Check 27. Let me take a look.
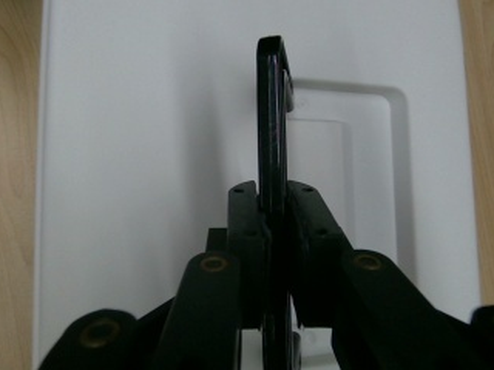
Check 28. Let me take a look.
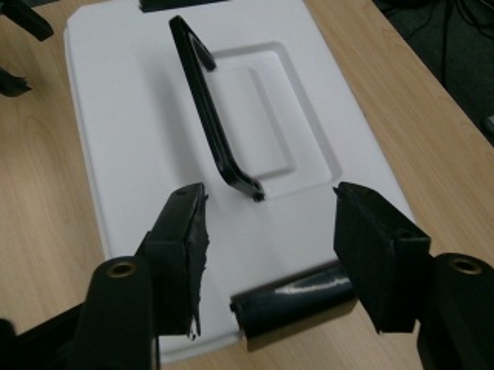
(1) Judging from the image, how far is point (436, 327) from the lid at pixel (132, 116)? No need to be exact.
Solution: 195 millimeters
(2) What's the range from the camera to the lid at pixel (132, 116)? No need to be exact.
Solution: 211 millimeters
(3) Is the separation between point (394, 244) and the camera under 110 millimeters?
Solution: yes
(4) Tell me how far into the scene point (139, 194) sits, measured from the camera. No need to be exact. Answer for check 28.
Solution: 193 millimeters
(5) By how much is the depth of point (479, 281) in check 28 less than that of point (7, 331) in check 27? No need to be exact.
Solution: 164 millimeters
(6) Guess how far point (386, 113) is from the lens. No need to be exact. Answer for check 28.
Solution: 416 millimeters
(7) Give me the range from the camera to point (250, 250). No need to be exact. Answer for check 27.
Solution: 72 millimeters
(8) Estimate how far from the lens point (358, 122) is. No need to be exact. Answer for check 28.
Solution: 226 millimeters
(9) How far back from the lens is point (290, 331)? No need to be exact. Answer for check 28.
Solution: 184 millimeters
